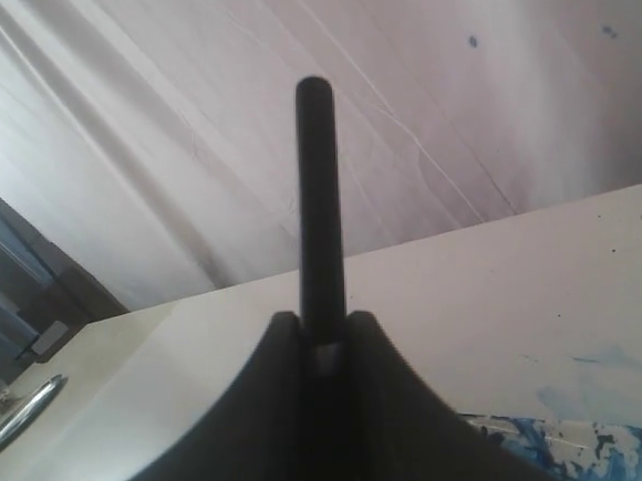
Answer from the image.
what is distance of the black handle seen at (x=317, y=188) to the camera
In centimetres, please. 11.8
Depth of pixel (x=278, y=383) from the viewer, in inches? 3.5
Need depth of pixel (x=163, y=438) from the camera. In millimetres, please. 687
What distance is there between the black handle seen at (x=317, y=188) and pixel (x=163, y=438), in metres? 0.653
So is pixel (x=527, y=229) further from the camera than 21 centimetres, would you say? yes
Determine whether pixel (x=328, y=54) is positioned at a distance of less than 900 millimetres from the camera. yes
